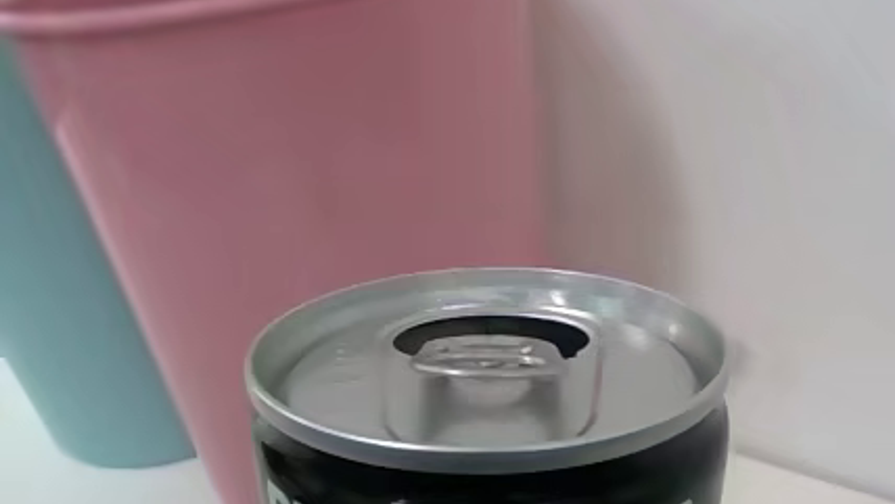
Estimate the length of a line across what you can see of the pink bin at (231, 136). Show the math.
Physical span ≈ 14.0 cm
Edge pixels: (127, 288), (530, 99)
Span in the image = √((530 − 127)² + (288 − 99)²) = 445 px
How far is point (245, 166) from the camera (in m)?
0.21
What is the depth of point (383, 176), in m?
0.23
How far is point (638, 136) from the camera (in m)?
0.31
